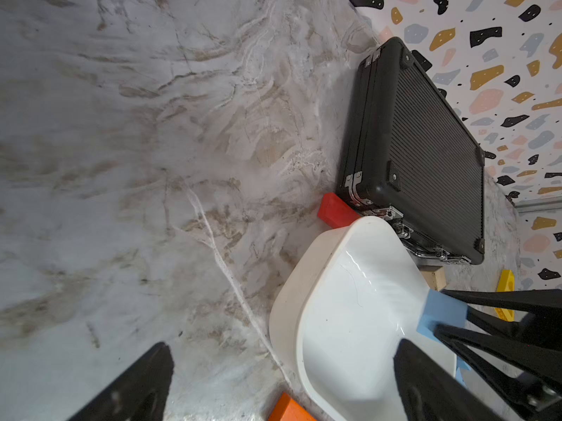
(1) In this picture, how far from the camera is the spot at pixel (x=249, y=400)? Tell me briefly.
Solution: The depth is 203 mm.
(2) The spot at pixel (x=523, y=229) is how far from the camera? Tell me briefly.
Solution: 740 mm or so.
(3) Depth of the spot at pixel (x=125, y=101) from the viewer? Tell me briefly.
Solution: I'd estimate 180 mm.
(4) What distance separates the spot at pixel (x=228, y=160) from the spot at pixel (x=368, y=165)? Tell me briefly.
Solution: Approximately 147 mm.
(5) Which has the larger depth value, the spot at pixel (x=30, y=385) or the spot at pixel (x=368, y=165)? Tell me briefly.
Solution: My answer is the spot at pixel (x=368, y=165).
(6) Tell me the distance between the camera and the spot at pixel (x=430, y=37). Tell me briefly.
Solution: It's 411 mm away.
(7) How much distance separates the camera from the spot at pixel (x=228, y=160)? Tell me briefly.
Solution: That's 220 mm.
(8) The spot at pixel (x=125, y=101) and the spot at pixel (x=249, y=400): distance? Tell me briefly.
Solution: approx 250 mm
